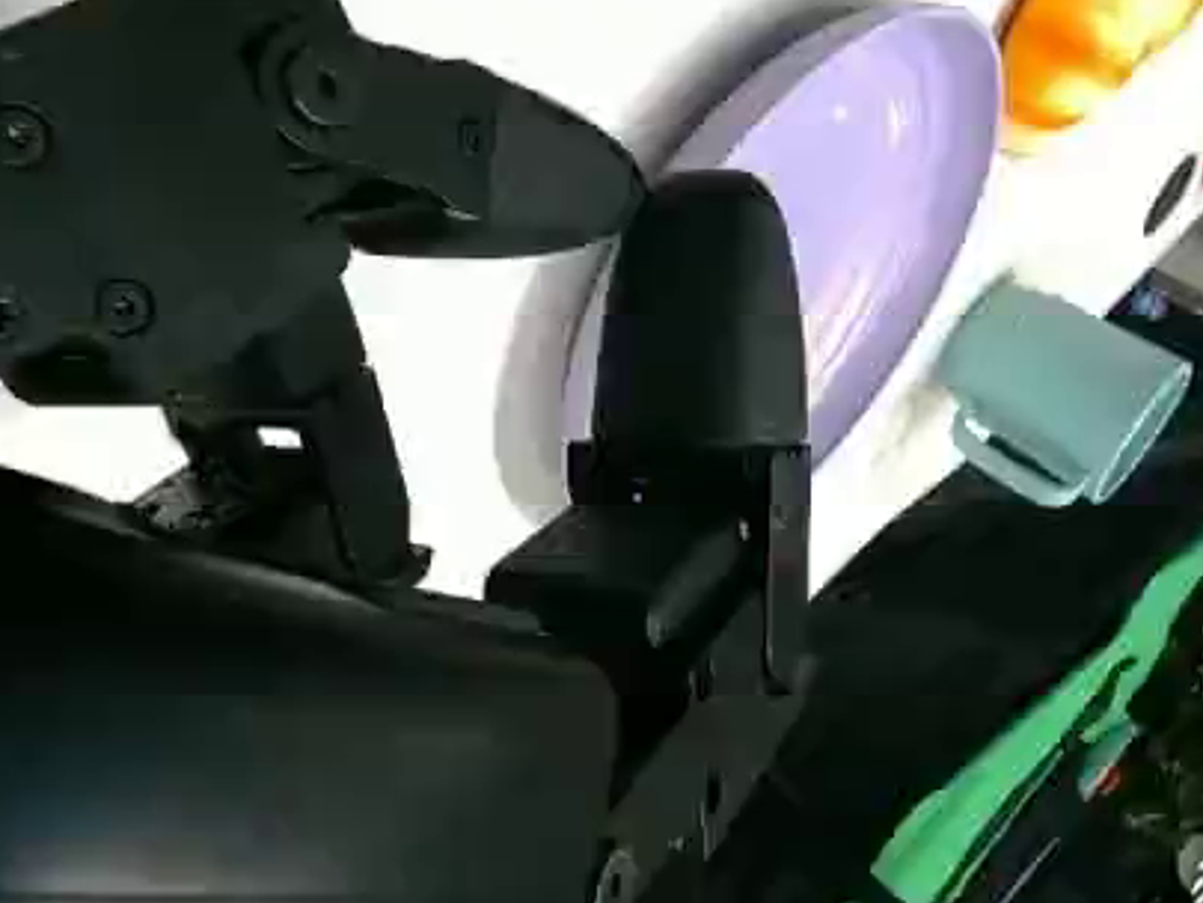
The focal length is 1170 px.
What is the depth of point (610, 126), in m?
0.271
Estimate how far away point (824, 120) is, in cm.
33.3
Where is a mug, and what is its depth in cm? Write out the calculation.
Location: (1064, 396)
Endpoints: (946, 349), (1148, 450)
Apparent size = sqrt((1148 - 946)**2 + (450 - 349)**2) = 226 px
Actual size ~ 10.9 cm
Depth = focal length * actual size / apparent size = 1170 * 10.9 / 226 = 56.4 cm
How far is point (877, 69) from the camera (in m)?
0.335
